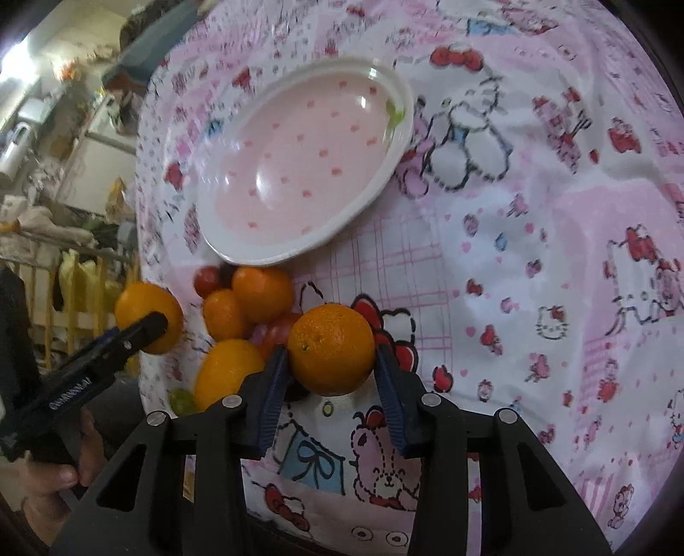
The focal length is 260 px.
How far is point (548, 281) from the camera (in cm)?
9.6
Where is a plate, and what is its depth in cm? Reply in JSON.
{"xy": [312, 151], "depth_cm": 19.2}
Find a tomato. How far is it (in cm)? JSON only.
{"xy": [278, 331], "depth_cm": 15.8}
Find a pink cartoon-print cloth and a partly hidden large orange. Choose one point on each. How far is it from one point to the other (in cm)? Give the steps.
Pink cartoon-print cloth: at (514, 263), depth ≈ 10.7 cm
Partly hidden large orange: at (331, 346), depth ≈ 10.9 cm
Difference in the image plane ≈ 9.6 cm
Depth difference = 10.9 − 10.7 = 0.2 cm
Total distance = √(difference in the image plane² + depth difference²) = √(9.6² + 0.2²) = 9.6 cm
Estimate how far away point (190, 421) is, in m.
0.068
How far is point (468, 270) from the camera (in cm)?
11.7
